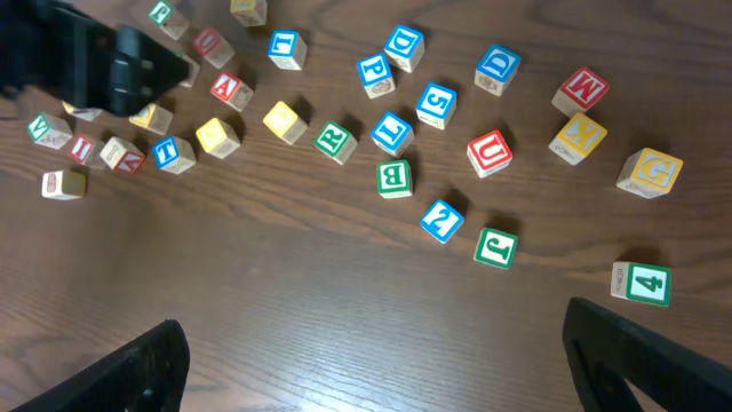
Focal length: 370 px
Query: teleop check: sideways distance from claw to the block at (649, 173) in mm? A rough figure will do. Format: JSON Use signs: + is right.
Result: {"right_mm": 234}
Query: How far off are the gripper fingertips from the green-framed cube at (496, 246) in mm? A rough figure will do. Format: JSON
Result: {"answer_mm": 255}
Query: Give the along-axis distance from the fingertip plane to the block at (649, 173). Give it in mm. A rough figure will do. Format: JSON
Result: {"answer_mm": 216}
